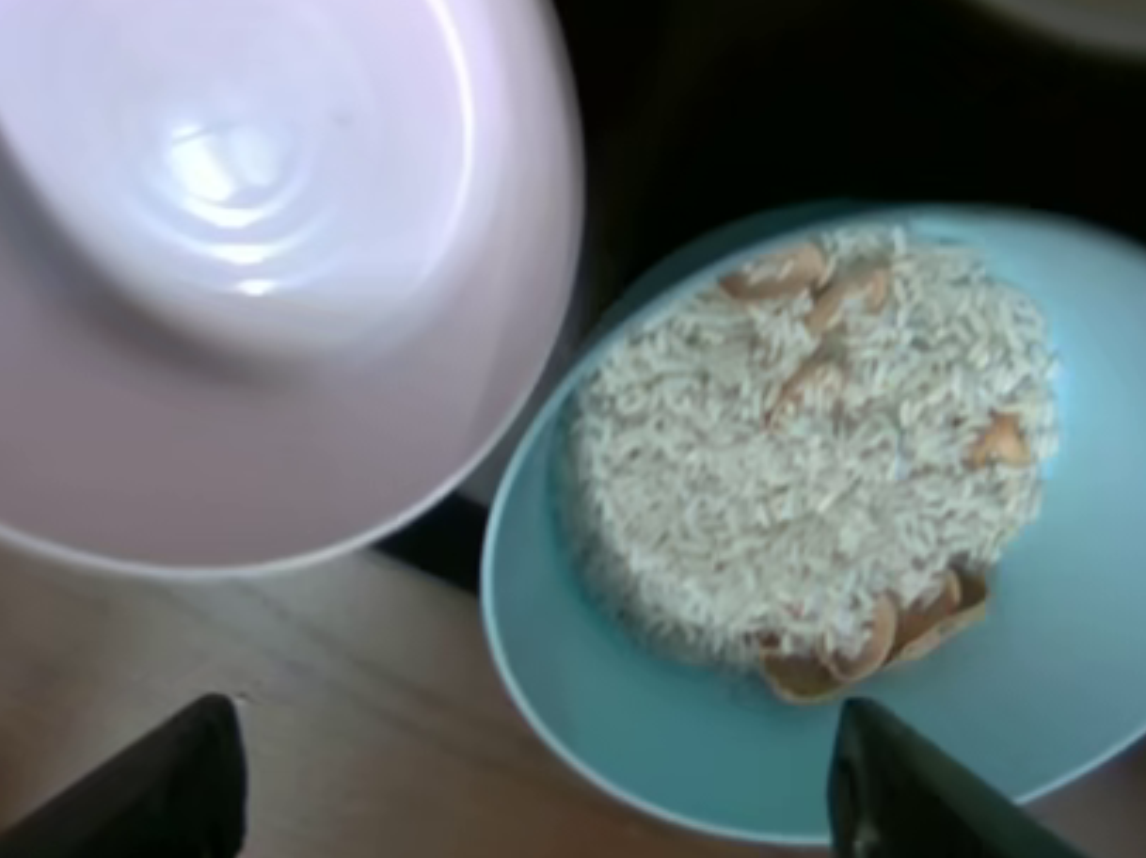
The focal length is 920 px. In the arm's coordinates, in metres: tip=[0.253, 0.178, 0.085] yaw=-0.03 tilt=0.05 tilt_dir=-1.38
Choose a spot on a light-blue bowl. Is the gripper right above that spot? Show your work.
Light-blue bowl: pixel (1138, 568)
Spot straight below the gripper: (523, 510)
Offset right in the picture ≈ 0.111 m
Offset up in the picture ≈ -0.020 m
Picture right, in the arm's axes = (cos(yaw), sin(yaw)) = (cos(-0.03), sin(-0.03)) = (1.000, -0.030)
Picture up, in the arm's axes = (-sin(yaw), cos(yaw)) = (0.030, 1.000)
Move = offset right * picture right + offset up * picture up = 0.111 * (1.000, -0.030) + (-0.020) * (0.030, 1.000) = (0.110, -0.023) m
New position = tip + move = (0.253, 0.178) + (0.110, -0.023) = (0.363, 0.155) m
Length of the move = sqrt(0.110^2 + (-0.023)^2) = 0.112 m
Lined up (within 0.02 m)? 0.112 >= 0.02, so no
